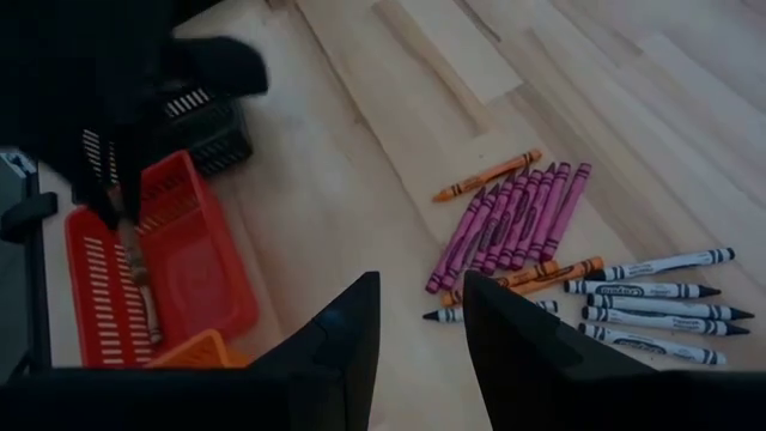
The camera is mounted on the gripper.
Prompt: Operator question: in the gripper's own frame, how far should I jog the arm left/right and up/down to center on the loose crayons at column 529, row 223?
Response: To line the gripper up with the loose crayons at column 529, row 223 in its own frame, it should move 3.7 inches to the right and 1.9 inches down.

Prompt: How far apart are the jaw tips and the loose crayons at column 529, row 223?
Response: The loose crayons at column 529, row 223 sits 7.9 inches from the gripper's fingertips.

